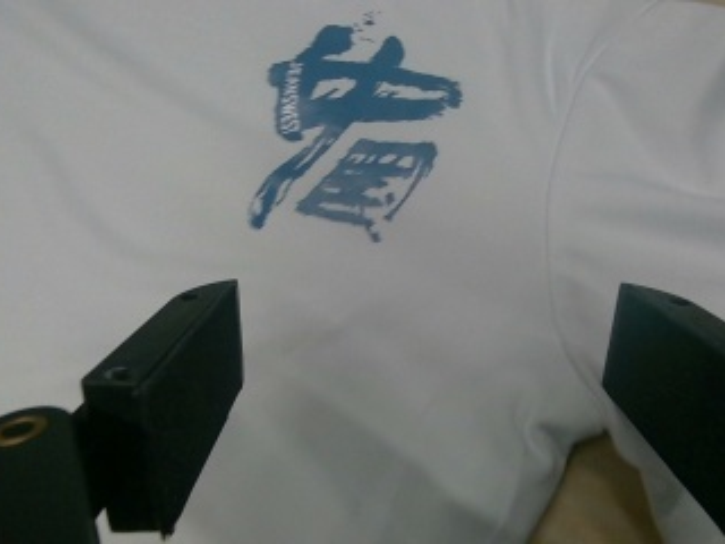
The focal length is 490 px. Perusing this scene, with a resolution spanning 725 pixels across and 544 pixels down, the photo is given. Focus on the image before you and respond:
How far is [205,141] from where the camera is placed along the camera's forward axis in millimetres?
149

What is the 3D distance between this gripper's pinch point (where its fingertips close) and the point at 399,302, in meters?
0.013

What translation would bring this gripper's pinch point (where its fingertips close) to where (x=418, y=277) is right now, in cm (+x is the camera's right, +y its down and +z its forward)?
(0.3, -0.5, 1.5)

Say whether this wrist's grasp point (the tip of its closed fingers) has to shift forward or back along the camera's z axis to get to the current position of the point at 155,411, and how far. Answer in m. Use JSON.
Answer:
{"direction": "back", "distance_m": 0.046}

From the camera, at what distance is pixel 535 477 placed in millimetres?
107

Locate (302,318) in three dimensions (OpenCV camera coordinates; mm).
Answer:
(-15, 12, 125)

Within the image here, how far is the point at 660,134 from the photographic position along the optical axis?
141mm

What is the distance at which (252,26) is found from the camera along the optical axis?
0.169 metres

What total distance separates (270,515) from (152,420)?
0.177 feet

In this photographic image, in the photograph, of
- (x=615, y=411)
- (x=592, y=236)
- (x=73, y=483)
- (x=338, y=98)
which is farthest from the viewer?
(x=338, y=98)

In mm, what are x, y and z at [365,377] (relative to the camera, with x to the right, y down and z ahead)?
(1, 25, 118)

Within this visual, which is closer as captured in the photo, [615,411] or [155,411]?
[155,411]

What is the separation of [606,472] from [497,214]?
6.8 centimetres

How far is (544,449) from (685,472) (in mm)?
37

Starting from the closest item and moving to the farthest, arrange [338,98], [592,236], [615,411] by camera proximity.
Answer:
[615,411], [592,236], [338,98]

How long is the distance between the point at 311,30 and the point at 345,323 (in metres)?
0.104

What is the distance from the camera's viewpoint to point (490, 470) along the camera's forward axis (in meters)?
0.108

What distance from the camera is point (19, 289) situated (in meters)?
0.133

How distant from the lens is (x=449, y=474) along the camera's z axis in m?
0.108

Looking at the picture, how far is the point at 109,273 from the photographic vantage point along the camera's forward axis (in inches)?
5.26

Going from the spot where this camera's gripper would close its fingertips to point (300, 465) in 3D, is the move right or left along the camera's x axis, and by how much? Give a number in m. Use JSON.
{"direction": "left", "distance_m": 0.026}

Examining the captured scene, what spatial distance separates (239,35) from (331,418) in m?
0.130

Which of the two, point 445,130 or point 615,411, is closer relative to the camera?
point 615,411

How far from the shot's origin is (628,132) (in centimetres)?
14.2

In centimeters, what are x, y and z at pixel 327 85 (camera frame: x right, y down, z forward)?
(-1.1, -5.9, 15.6)

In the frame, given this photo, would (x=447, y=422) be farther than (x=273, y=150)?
No

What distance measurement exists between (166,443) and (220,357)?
0.81 inches
